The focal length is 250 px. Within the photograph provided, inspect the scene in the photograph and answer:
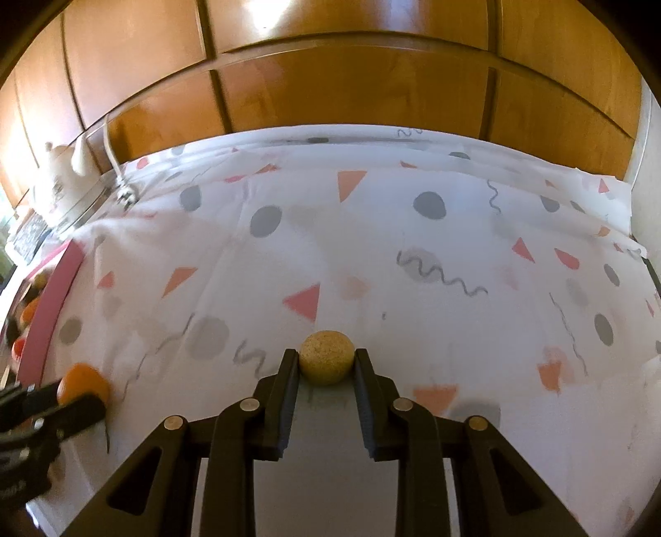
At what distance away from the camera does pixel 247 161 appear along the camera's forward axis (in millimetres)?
278

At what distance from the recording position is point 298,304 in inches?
6.01

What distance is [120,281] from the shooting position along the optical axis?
173 mm

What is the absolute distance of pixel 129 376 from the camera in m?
0.121

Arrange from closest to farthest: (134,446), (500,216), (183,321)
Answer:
(134,446), (183,321), (500,216)

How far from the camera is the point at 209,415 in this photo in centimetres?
11.0

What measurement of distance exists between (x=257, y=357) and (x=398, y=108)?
332 mm

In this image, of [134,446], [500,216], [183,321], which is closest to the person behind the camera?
[134,446]

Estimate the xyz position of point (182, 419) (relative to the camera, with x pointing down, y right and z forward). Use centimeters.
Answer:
(4.4, -4.7, 6.6)

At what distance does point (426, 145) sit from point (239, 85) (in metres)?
0.272

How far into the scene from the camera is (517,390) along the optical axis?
10.1 cm

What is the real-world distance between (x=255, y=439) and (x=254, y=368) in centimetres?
6.5

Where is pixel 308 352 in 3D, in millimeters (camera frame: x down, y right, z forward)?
(29, -7, 111)

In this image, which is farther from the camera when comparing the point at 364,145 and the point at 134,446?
the point at 364,145

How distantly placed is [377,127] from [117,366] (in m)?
0.369

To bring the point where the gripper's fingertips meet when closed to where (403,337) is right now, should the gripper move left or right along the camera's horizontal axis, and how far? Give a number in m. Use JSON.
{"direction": "right", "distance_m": 0.042}

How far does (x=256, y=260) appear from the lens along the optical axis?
17.8 centimetres

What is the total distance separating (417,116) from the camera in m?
0.267

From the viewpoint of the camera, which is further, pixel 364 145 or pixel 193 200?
pixel 364 145

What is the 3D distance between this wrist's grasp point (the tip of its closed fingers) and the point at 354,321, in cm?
2.6

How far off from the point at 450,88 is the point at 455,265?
26.1 centimetres

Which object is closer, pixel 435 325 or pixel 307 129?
pixel 435 325

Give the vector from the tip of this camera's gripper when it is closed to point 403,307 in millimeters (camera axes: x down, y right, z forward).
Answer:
(-24, 45, 15)

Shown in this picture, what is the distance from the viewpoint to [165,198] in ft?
0.778

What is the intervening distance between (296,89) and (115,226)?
0.290 m

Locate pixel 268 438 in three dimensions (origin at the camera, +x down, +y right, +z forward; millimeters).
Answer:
(45, -17, 65)

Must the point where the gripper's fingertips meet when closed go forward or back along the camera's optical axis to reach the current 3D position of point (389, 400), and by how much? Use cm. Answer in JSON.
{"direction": "back", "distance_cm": 4.7}
